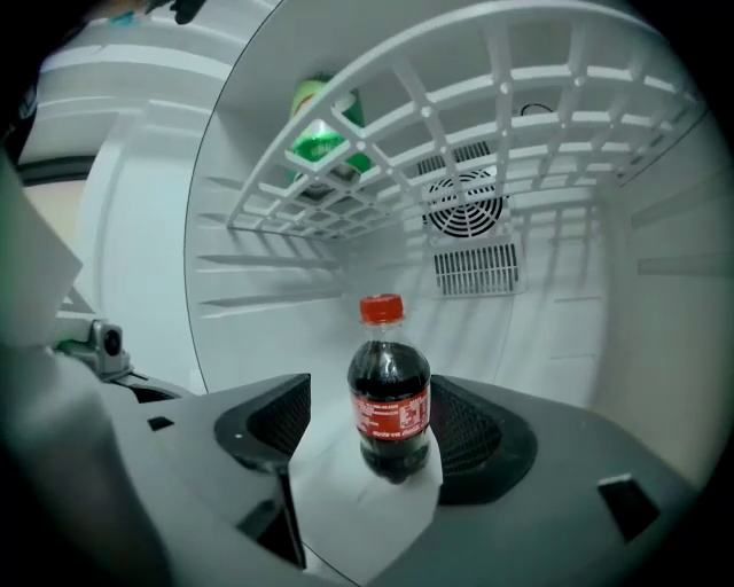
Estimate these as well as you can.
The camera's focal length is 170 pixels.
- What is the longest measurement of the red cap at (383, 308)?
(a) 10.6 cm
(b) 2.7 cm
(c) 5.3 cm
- b
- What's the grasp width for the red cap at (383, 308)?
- 1.7 cm
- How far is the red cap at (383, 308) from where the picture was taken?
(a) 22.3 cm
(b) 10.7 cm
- b
